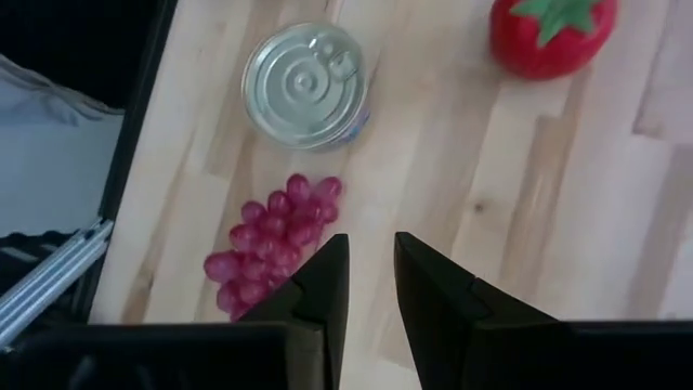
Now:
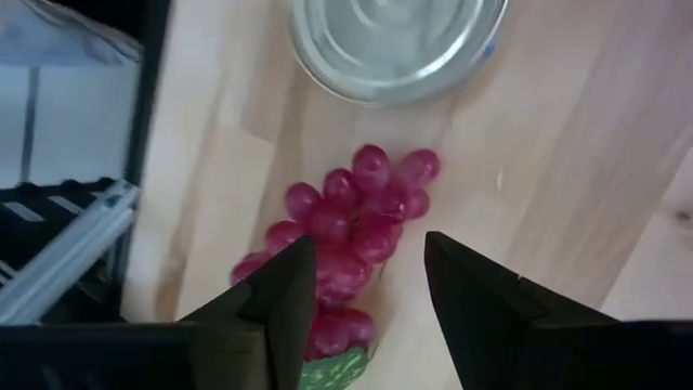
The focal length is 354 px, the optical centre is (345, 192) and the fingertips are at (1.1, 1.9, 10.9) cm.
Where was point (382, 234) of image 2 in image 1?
[307, 230]
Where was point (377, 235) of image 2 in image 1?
[303, 230]
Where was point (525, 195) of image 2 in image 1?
[395, 203]
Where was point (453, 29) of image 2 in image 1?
[341, 104]
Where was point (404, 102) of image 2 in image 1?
[316, 145]
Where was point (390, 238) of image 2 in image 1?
[312, 232]
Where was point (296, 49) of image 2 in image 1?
[249, 116]
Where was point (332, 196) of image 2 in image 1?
[274, 209]
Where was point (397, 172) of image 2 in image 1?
[316, 191]
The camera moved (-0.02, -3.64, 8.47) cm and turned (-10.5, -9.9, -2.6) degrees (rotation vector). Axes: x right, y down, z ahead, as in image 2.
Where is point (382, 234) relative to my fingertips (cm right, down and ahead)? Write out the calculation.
Same point in image 1: (307, 230)
Lens distortion: small
Without the rotation = (307, 230) rotated by (10.5, 9.9, 2.6) degrees = (368, 164)
Parallax in y = 164 - 234 = -70 px
Pixels from centre = 164 - 192 = -28 px
Depth = (focal length * move down - pixels from centre * move ahead) / parallax = (354 * (-3.64) - (-28) * 8.47) / (-70) = (-1288.56 - (-237.16)) / (-70) = -1051.4 / (-70) = 15.0 cm
Right of the camera = (x - centre x) * depth / focal length = (382 - 345) * 15.0 / 354 = 1.6 cm
Down from the camera = (y - centre y) * depth / focal length = (234 - 192) * 15.0 / 354 = 1.8 cm
From the fingertips = (right, down, depth) - fingertips = (1.6, 1.8, 15.0) - (1.1, 1.9, 10.9) = (0.5, -0.1, 4.1) cm
Would the fingertips close on that exact spot? no
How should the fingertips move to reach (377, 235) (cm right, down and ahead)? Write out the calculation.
Same point in image 1: (303, 230)
Lens distortion: small
Without the rotation = (303, 230) rotated by (10.5, 9.9, 2.6) degrees = (364, 164)
Parallax in y = 164 - 235 = -71 px
Pixels from centre = 164 - 192 = -28 px
Depth = (focal length * move down - pixels from centre * move ahead) / parallax = (354 * (-3.64) - (-28) * 8.47) / (-71) = (-1288.56 - (-237.16)) / (-71) = -1051.4 / (-71) = 14.8 cm
Right of the camera = (x - centre x) * depth / focal length = (377 - 345) * 14.8 / 354 = 1.3 cm
Down from the camera = (y - centre y) * depth / focal length = (235 - 192) * 14.8 / 354 = 1.8 cm
From the fingertips = (right, down, depth) - fingertips = (1.3, 1.8, 14.8) - (1.1, 1.9, 10.9) = (0.2, -0.1, 3.9) cm
Would the fingertips close on that exact spot? no
